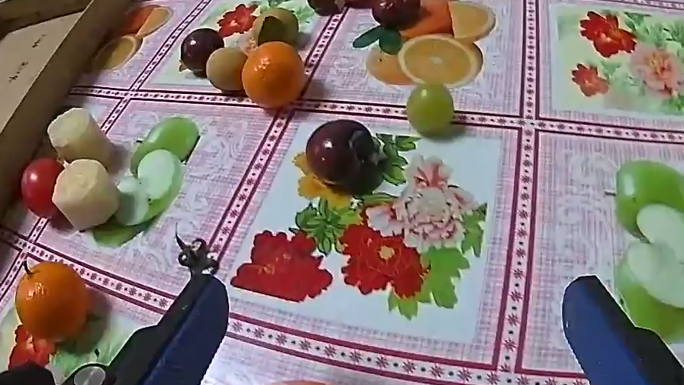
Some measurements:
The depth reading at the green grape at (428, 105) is 21 centimeters.
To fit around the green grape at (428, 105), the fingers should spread 2 centimeters.
